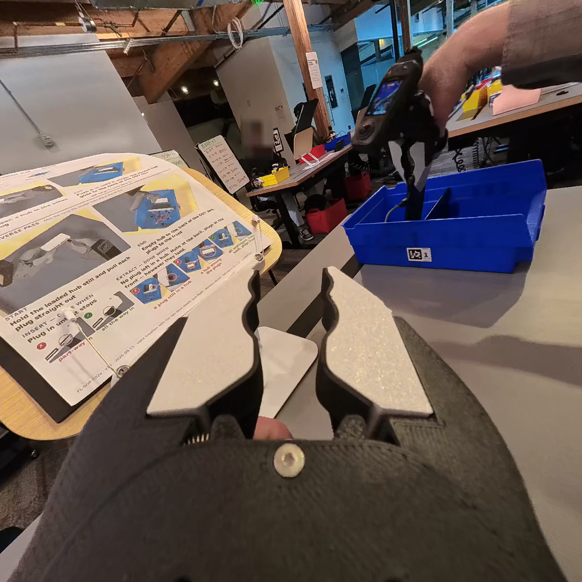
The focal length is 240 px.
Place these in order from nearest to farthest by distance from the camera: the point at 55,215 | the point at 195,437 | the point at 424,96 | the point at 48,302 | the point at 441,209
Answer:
1. the point at 195,437
2. the point at 48,302
3. the point at 55,215
4. the point at 424,96
5. the point at 441,209

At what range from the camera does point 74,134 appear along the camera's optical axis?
3279 millimetres

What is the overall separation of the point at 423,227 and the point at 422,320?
15.5 cm

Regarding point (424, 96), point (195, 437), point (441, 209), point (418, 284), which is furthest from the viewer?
point (441, 209)

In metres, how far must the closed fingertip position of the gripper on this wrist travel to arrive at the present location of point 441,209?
0.502

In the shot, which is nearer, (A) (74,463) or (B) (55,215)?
(A) (74,463)

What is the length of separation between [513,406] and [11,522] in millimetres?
2245

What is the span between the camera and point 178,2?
2682 mm

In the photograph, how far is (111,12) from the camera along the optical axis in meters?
2.784

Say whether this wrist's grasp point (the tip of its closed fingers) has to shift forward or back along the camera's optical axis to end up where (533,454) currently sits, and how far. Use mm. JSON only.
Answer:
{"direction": "forward", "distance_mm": 68}

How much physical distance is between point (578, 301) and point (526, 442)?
209 mm

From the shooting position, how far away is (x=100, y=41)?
3.321 m

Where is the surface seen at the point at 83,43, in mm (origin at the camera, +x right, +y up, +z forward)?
(-2666, 3171, 3133)

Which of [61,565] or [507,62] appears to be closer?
[61,565]

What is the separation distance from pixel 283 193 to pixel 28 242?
8.208 ft

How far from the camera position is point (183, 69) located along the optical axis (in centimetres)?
495.9

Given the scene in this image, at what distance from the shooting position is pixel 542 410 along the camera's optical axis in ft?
0.763

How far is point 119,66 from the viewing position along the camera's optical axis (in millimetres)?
4780

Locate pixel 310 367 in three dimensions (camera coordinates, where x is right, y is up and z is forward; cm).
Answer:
(2.9, -11.7, 37.2)

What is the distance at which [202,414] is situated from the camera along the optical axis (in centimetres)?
6.2

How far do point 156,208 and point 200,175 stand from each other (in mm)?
106

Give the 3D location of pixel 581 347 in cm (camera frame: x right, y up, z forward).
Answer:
(31.2, -6.1, 26.2)

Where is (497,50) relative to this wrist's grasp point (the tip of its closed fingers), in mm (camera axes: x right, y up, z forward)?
(254, 285, 157)

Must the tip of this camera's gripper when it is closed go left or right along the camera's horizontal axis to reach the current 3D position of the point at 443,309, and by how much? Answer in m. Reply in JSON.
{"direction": "right", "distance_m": 0.231}

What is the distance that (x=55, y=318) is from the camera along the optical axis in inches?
9.22

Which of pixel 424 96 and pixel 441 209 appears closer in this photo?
pixel 424 96

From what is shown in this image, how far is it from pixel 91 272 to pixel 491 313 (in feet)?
1.635
